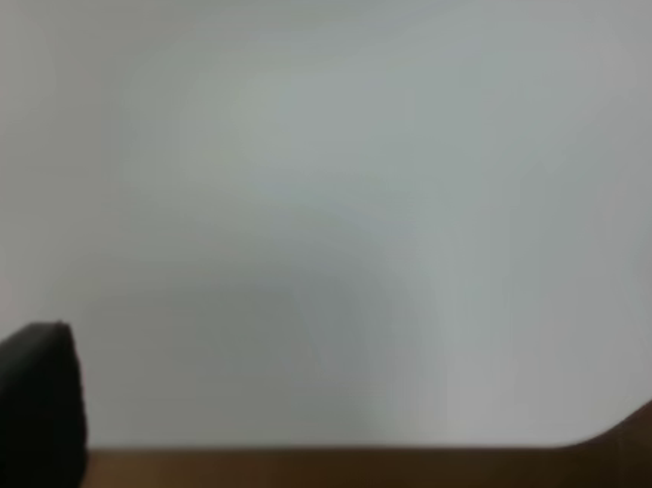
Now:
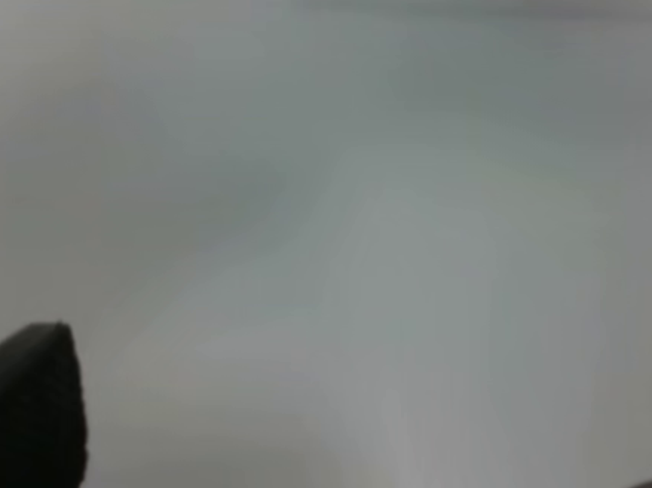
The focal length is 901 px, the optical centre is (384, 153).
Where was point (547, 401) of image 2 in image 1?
[626, 283]
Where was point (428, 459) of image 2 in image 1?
[489, 324]
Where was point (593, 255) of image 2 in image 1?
out of view
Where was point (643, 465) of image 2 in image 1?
out of view
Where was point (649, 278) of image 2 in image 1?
out of view
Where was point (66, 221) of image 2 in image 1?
[119, 10]
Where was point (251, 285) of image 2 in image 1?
[320, 113]
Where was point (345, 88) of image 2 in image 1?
out of view
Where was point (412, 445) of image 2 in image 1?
[473, 308]
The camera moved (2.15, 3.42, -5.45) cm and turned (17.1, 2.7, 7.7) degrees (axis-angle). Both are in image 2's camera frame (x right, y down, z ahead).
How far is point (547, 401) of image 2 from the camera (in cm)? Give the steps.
Same point in image 1: (626, 283)
Lens distortion: small
With the camera's turn undone = (626, 283) rotated by (-17.1, -2.7, -7.7) degrees = (635, 539)
Shift in y = 539 - 401 = 138 px
Pixels from centre = 539 - 153 = 386 px
Depth = (focal length · move down - pixels from centre · move ahead) / shift = (901 · 3.42 - 386 · (-5.45)) / 138 = (3081.42 - (-2103.7)) / 138 = 5185.12 / 138 = 37.6 cm
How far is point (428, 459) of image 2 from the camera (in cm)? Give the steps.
Same point in image 1: (489, 324)
Lens distortion: small
With the camera's turn undone = (489, 324) rotated by (-17.1, -2.7, -7.7) degrees = (499, 611)
Shift in y = 611 - 459 = 152 px
Pixels from centre = 611 - 153 = 458 px
Depth = (focal length · move down - pixels from centre · move ahead) / shift = (901 · 3.42 - 458 · (-5.45)) / 152 = (3081.42 - (-2496.1)) / 152 = 5577.52 / 152 = 36.7 cm
